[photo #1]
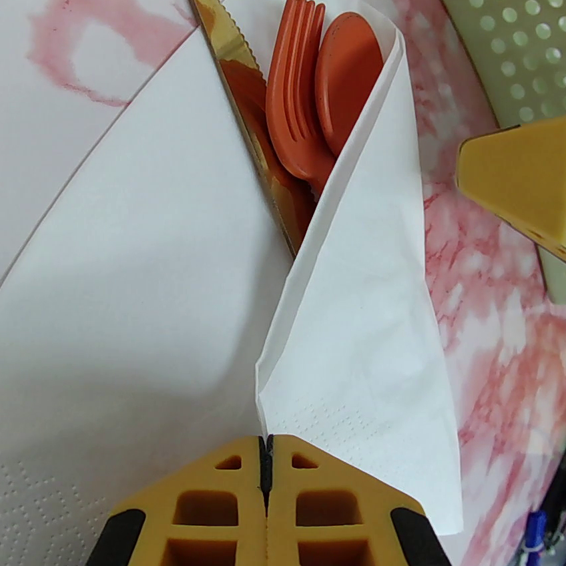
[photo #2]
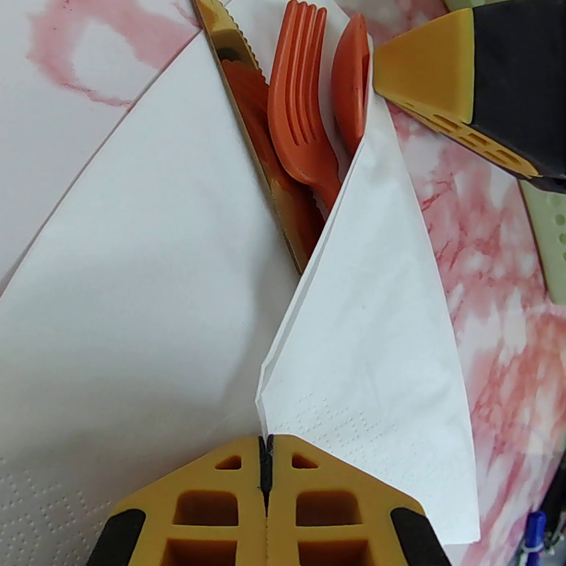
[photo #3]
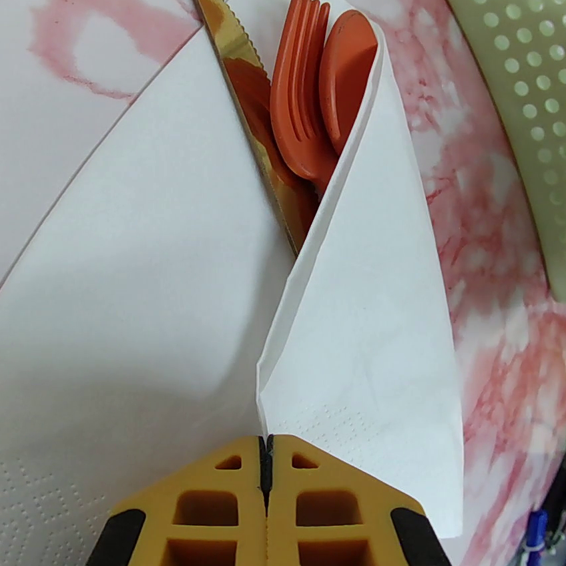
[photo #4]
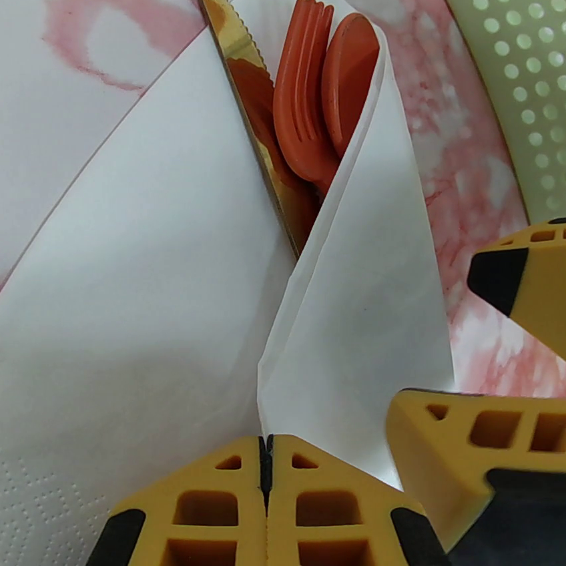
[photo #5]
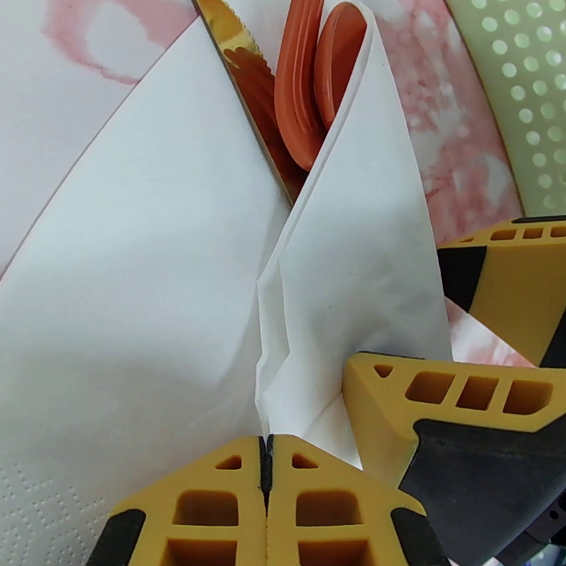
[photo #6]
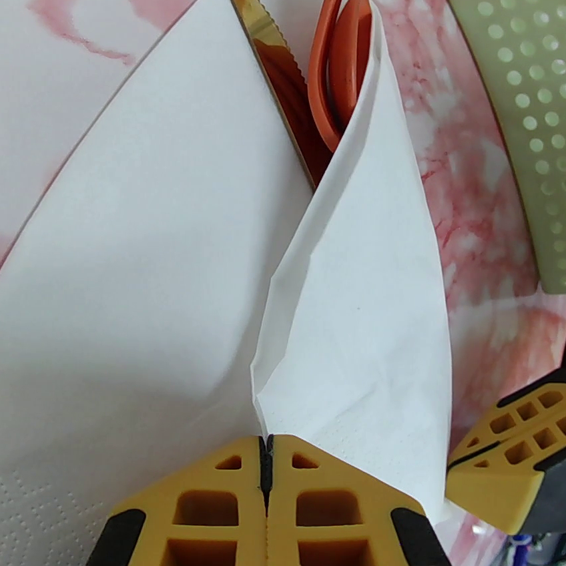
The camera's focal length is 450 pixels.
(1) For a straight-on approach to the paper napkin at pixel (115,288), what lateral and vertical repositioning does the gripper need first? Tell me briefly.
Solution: About 2.3 centimeters left and 3.6 centimeters up.
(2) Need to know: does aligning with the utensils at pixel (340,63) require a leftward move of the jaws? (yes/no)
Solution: no
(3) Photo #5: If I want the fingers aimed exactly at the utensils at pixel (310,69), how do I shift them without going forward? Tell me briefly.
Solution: Slide 1.9 centimeters right and 6.9 centimeters up.
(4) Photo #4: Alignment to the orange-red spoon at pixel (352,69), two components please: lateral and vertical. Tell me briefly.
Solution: Just 3.1 centimeters right and 6.9 centimeters up.
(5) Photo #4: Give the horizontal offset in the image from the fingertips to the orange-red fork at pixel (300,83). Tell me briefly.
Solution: Estimate: 1.6 centimeters right.
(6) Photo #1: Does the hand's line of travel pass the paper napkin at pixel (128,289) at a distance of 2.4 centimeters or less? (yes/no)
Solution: no
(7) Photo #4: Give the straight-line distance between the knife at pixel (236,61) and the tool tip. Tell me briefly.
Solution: roughly 9.0 centimeters
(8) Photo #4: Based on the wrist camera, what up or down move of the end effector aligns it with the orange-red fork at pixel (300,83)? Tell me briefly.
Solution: Approximately 6.6 centimeters up.
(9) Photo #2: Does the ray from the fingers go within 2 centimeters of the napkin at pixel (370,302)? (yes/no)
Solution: no
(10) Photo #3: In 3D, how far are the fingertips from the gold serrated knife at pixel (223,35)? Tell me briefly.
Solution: Something like 9.7 centimeters.
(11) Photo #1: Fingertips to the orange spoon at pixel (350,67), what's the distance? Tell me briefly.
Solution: The orange spoon at pixel (350,67) is 10.1 centimeters away.
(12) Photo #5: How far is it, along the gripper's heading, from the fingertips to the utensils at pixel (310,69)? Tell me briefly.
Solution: About 5.6 centimeters along the axis.
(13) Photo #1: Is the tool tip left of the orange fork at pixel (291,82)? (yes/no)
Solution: yes
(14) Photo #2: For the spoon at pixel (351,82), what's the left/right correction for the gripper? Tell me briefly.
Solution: Something like 3.2 centimeters right.
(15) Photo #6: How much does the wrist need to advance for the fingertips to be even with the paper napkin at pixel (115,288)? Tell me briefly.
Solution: 0.7 centimeters forward.
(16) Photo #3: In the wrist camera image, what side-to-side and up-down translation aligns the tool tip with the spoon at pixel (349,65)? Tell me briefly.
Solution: About 3.0 centimeters right and 7.0 centimeters up.
